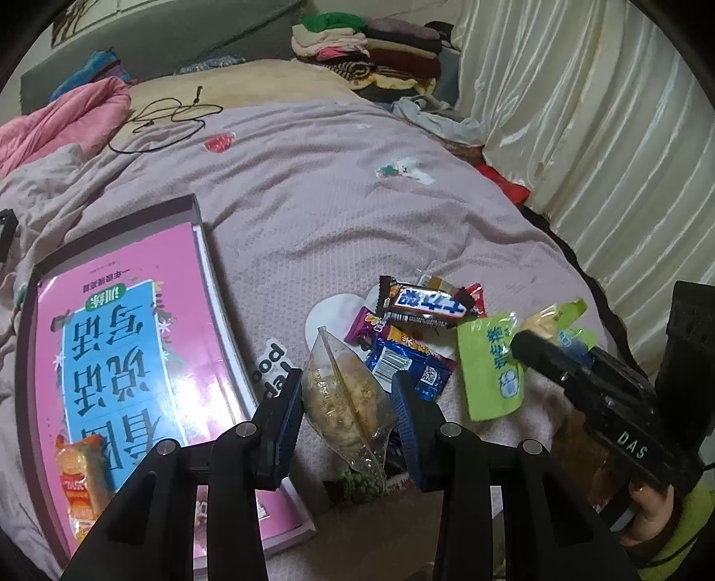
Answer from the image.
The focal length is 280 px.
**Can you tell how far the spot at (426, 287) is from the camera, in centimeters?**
22.9 cm.

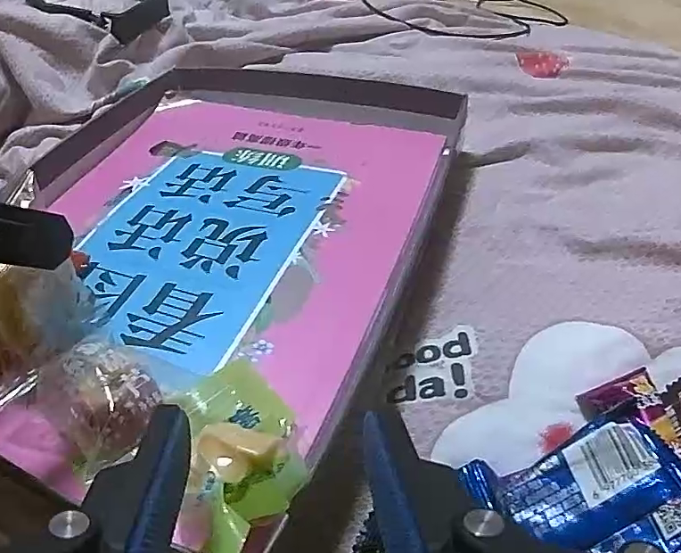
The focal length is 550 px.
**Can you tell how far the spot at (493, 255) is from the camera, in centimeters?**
25.6 cm.

